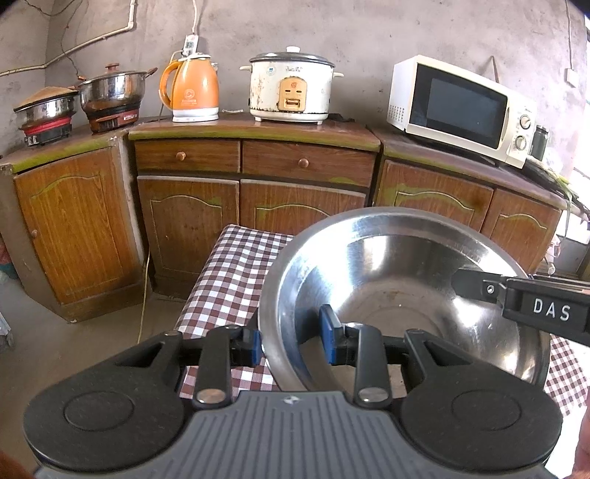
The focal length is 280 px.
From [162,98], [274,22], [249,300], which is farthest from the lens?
[274,22]

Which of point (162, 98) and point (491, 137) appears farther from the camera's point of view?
point (162, 98)

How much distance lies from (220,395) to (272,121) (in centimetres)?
85.2

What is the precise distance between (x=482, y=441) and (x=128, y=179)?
39.50 inches

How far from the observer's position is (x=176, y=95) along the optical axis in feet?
2.429

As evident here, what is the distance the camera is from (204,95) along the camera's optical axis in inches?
29.70

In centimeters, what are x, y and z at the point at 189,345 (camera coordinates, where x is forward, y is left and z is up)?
(9.2, 3.9, -3.5)

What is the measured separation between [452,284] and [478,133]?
770 mm

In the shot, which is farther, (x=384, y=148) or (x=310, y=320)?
(x=384, y=148)

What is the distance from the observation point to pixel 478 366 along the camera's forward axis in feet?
0.207

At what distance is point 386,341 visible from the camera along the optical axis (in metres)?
0.096

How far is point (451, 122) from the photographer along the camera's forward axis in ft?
2.128

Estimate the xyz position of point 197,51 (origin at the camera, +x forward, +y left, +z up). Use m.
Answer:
(0.944, 0.435, 0.901)

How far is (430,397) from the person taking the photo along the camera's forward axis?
0.055m

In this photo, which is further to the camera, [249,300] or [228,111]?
[228,111]

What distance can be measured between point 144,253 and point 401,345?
1081 millimetres

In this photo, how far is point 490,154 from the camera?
0.665 m

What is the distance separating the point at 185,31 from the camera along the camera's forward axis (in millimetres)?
885

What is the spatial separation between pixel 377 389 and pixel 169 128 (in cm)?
84.9

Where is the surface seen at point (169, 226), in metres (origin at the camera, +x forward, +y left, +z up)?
(0.877, 0.426, 0.083)

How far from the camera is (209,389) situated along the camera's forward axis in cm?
6.3

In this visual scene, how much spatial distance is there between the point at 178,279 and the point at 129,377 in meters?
1.036

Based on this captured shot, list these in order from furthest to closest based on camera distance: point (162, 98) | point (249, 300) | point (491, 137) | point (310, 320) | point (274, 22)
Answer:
point (274, 22), point (162, 98), point (491, 137), point (249, 300), point (310, 320)
